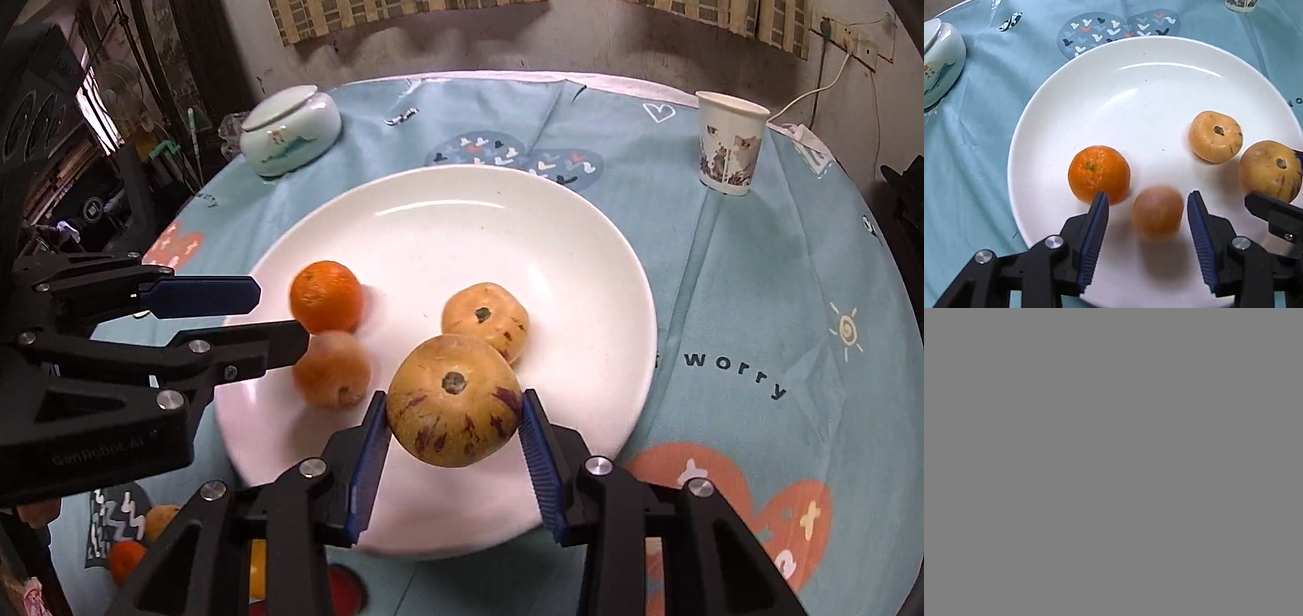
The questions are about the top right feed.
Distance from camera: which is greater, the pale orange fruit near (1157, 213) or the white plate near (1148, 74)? white plate
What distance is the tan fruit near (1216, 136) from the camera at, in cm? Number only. 17.7
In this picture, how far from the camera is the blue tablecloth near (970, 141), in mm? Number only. 238
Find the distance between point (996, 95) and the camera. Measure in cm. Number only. 26.3
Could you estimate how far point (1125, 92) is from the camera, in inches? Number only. 9.3
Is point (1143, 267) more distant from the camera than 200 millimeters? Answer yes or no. No
